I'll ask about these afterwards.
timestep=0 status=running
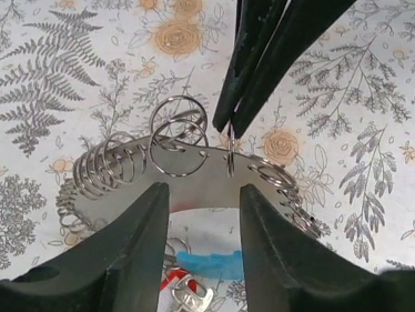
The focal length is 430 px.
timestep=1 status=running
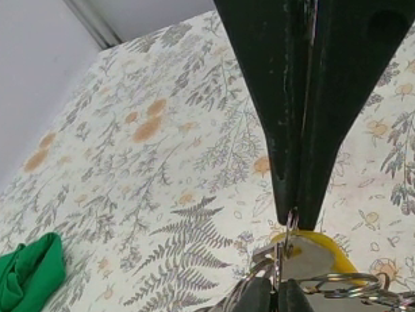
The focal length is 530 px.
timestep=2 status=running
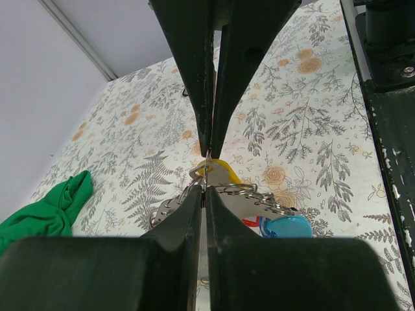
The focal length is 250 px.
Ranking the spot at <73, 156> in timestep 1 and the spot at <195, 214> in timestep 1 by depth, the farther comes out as the spot at <73, 156> in timestep 1.
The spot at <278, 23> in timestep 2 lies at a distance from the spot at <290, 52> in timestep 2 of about 42.6 centimetres.
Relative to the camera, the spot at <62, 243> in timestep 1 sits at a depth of 55.1 centimetres.
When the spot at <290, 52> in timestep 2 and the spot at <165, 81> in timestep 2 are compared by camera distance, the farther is the spot at <165, 81> in timestep 2.
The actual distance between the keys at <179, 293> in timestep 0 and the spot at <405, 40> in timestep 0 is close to 28.3 centimetres.
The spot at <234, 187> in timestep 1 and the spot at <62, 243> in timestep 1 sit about 20.3 centimetres from each other.
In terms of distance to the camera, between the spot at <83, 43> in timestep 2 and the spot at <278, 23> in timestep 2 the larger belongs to the spot at <83, 43> in timestep 2.
